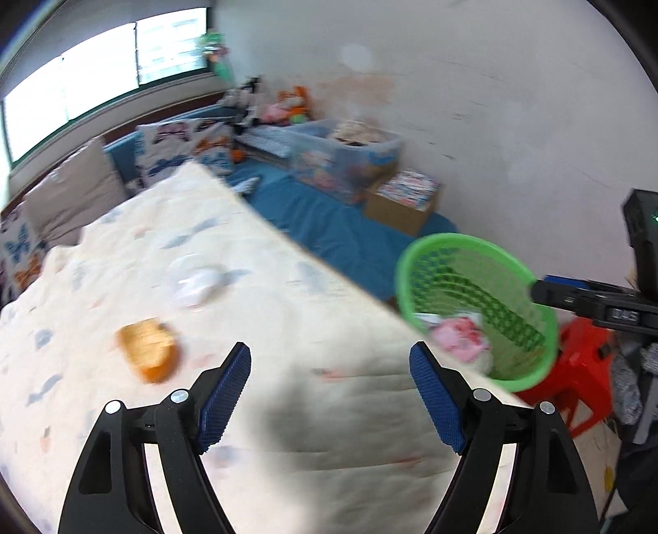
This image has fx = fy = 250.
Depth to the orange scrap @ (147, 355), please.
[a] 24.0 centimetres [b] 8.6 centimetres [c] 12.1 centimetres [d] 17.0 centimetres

[d] 17.0 centimetres

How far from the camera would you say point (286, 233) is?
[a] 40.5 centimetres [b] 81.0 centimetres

[b] 81.0 centimetres

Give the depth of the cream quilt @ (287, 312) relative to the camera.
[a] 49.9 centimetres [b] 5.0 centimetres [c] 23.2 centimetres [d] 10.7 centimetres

[c] 23.2 centimetres

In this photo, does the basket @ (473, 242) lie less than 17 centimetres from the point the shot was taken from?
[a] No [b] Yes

[a] No

